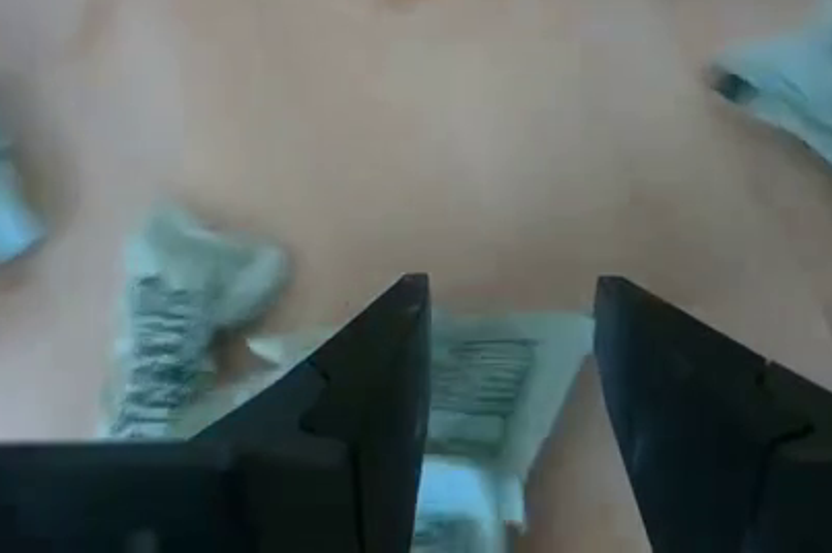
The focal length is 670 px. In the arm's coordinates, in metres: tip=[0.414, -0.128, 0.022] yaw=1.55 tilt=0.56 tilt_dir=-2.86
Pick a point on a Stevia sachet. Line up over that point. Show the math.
Stevia sachet: at (480, 388)
Where the gripper would land: (519, 304)
Error right in the image ≈ -0.007 m
Error up in the image ≈ -0.013 m
Image right, in the arm's axes = (cos(yaw), sin(yaw)) = (cos(1.55), sin(1.55)) = (0.021, 1.000)
Image up, in the arm's axes = (-sin(yaw), cos(yaw)) = (-1.000, 0.021)
Move = error right × image right + error up × image up = -0.007 × (0.021, 1.000) + (-0.013) × (-1.000, 0.021) = (0.013, -0.007) m
Goal = tip + move = (0.414, -0.128) + (0.013, -0.007) = (0.427, -0.135) m
Length of the move = √(0.013² + (-0.007)²) = 0.015 m
Already lined up (within 0.02 m)? 0.015 < 0.02, so yes
